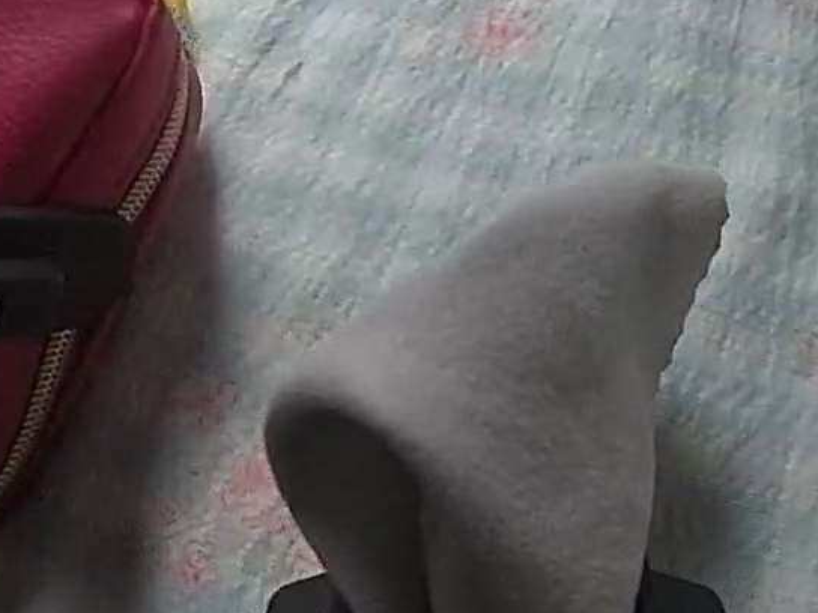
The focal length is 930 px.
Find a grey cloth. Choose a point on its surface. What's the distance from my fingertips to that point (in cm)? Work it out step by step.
Where the fingertips would meet: at (491, 528), depth: about 12.9 cm
Grey cloth: at (463, 451), depth: about 8.3 cm
Forward = object depth - fingertip depth = 8.3 - 12.9 = -4.6 cm
Right of the fingertips: about -0.3 cm
Down from the fingertips: about -2.0 cm
Distance = sqrt(forward^2 + right^2 + down^2) = sqrt((-4.6)^2 + (-0.3)^2 + (-2.0)^2) = 5.0 cm
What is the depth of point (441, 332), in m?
0.089
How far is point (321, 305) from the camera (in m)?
0.155
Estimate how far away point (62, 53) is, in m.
0.129
